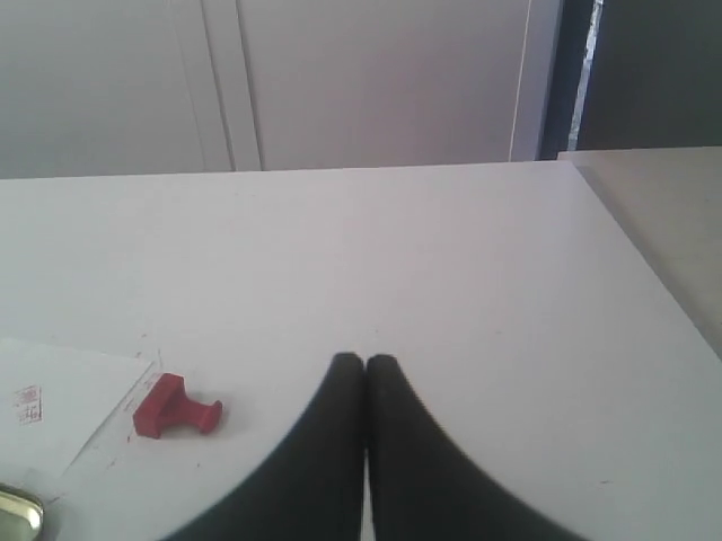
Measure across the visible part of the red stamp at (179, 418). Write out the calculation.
True size ~ 4.6 cm
Endpoints: (147, 397), (203, 434)
Size in pixels = sqrt((203 - 147)**2 + (434 - 397)**2) = 67 px
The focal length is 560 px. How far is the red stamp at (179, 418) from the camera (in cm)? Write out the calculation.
Depth = focal length * true size / size in pixels = 560 * 4.6 / 67 = 38.4 cm
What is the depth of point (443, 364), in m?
0.419
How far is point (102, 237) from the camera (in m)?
0.594
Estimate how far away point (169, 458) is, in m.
0.359
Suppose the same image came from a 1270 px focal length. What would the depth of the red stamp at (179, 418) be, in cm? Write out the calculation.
Depth = focal length * true size / size in pixels = 1270 * 4.6 / 67 = 87.2 cm
